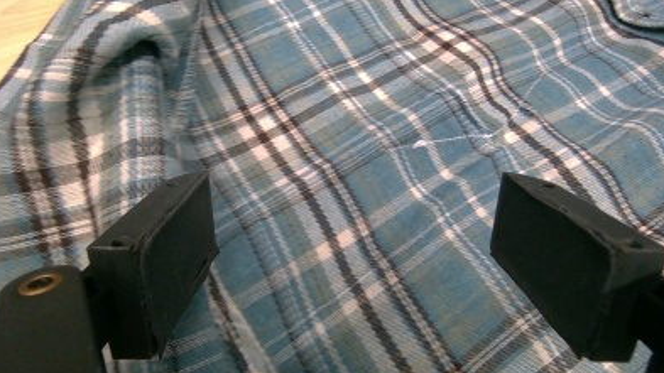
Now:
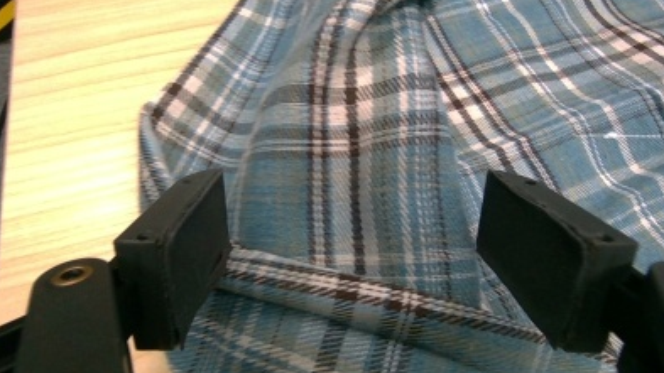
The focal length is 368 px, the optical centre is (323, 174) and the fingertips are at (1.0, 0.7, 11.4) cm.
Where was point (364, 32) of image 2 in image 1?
[84, 98]
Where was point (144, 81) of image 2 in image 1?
out of view
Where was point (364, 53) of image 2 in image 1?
[93, 119]
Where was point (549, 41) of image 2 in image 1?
[362, 51]
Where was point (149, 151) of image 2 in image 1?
out of view
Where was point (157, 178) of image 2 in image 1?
out of view
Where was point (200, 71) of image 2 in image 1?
out of view
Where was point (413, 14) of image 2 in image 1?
[142, 68]
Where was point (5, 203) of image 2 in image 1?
out of view
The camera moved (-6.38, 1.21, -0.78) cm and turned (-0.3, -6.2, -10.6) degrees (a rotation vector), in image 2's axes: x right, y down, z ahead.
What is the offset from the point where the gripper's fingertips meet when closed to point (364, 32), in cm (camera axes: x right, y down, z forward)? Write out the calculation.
In image 1: (84, 98)
Lens distortion: small
Without the rotation = (84, 98) rotated by (0.3, 6.2, 10.6) degrees = (153, 64)
Shift in x = 153 - 364 = -211 px
Pixels from centre = 153 - 323 = -170 px
Depth = (focal length * move right - pixels from centre * move ahead) / shift = (368 * (-6.38) - (-170) * (-0.78)) / (-211) = (-2347.84 - 132.6) / (-211) = -2480.44 / (-211) = 11.8 cm
Right of the camera = (x - centre x) * depth / focal length = (364 - 323) * 11.8 / 368 = 1.3 cm
Down from the camera = (y - centre y) * depth / focal length = (32 - 174) * 11.8 / 368 = -4.6 cm
Offset = (right, down, depth) - fingertips = (1.3, -4.6, 11.8) - (1.0, 0.7, 11.4) = (0.3, -5.3, 0.4) cm
Between the fingers? no
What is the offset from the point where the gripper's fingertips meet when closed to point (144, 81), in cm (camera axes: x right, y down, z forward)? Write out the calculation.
In image 1: out of view, so can't triangulate
Depth ~ 16.3 cm
Right of the camera = (x - centre x) * depth / focal length = (144 - 323) * 16.3 / 368 = -7.9 cm
Down from the camera = (y - centre y) * depth / focal length = (81 - 174) * 16.3 / 368 = -4.1 cm
Offset = (right, down, depth) - fingertips = (-7.9, -4.1, 16.3) - (1.0, 0.7, 11.4) = (-8.9, -4.8, 4.9) cm
Between the fingers? no
